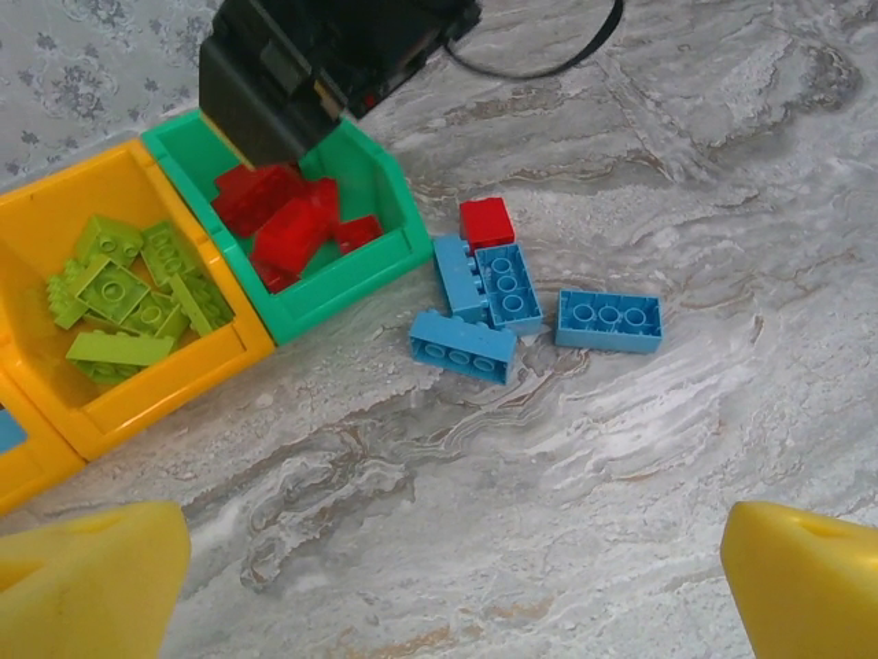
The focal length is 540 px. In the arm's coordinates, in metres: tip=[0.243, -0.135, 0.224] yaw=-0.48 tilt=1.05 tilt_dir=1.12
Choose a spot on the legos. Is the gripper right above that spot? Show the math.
Legos: at (607, 320)
Spot straight below the gripper: (480, 640)
Offset right in the image ≈ 0.088 m
Offset up in the image ≈ 0.179 m
Image right, in the arm's axes = (cos(yaw), sin(yaw)) = (cos(-0.48), sin(-0.48)) = (0.887, -0.462)
Image up, in the arm's axes = (-sin(yaw), cos(yaw)) = (0.462, 0.887)
Move = offset right × image right + offset up × image up = 0.088 × (0.887, -0.462) + 0.179 × (0.462, 0.887) = (0.161, 0.118) m
Goal = tip + move = (0.243, -0.135) + (0.161, 0.118) = (0.404, -0.017) m
Length of the move = √(0.161² + 0.118²) = 0.200 m
Lined up (within 0.02 m)? 0.200 ≥ 0.02, so no
